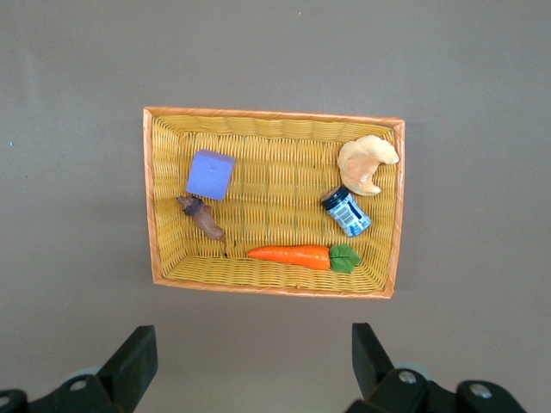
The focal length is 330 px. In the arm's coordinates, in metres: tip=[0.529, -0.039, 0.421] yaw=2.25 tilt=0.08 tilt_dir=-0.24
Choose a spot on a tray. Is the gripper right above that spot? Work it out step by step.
Tray: at (275, 114)
Where the gripper would land: (283, 203)
Offset right in the image ≈ -0.008 m
Offset up in the image ≈ 0.141 m
Image right, in the arm's axes = (cos(yaw), sin(yaw)) = (cos(2.25), sin(2.25)) = (-0.628, 0.778)
Image up, in the arm's axes = (-sin(yaw), cos(yaw)) = (-0.778, -0.628)
Move = offset right × image right + offset up × image up = -0.008 × (-0.628, 0.778) + 0.141 × (-0.778, -0.628) = (-0.105, -0.095) m
Goal = tip + move = (0.529, -0.039) + (-0.105, -0.095) = (0.424, -0.134) m
Distance to move = √((-0.105)² + (-0.095)²) = 0.142 m
Lined up (within 0.02 m)? 0.142 ≥ 0.02, so no
